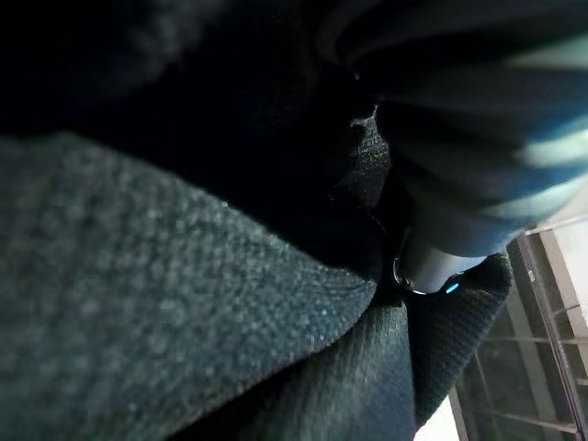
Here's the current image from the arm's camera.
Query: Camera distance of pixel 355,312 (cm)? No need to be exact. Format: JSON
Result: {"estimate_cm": 7}
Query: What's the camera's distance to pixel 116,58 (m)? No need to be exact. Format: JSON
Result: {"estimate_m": 0.05}
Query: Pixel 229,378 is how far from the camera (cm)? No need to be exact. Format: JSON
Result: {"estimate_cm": 5}
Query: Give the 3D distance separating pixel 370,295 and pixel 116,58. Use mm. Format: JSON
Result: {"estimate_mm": 75}
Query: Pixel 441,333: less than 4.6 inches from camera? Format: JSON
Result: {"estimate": true}
